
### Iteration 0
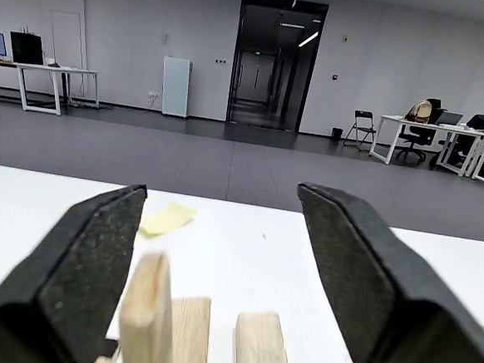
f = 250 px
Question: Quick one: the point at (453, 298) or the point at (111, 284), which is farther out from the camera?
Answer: point at (111, 284)

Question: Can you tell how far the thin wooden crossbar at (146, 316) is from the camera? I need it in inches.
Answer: 3.3

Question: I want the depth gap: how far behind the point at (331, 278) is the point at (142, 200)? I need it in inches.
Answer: 0.8

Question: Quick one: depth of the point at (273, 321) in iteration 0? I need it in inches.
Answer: 9.0


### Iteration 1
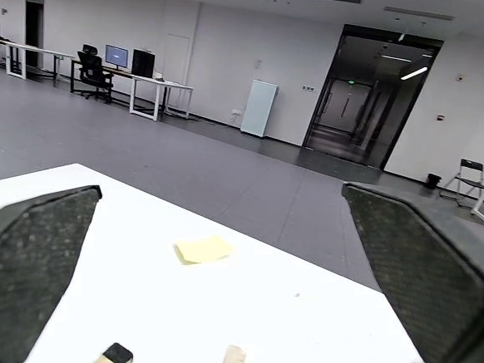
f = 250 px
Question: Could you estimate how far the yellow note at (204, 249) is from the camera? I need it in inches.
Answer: 16.4

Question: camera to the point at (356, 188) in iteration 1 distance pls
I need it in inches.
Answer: 3.5

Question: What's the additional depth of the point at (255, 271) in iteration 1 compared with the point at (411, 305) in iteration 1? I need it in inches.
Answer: 13.2


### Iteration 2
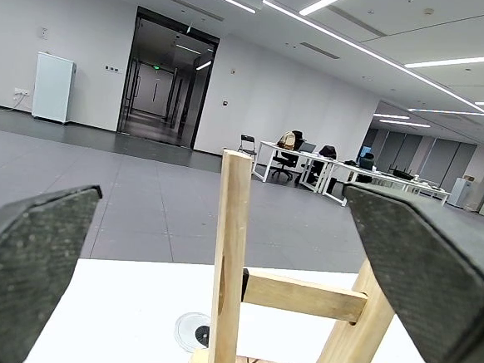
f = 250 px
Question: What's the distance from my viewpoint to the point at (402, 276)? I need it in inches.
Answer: 3.0

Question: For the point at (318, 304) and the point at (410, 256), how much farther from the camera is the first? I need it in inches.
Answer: 6.4

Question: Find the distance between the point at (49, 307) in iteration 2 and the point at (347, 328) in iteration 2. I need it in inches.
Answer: 10.2

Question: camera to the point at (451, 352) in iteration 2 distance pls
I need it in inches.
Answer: 2.5

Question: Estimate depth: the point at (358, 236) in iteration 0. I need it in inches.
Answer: 2.4

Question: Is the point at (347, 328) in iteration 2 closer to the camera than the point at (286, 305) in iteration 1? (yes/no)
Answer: yes

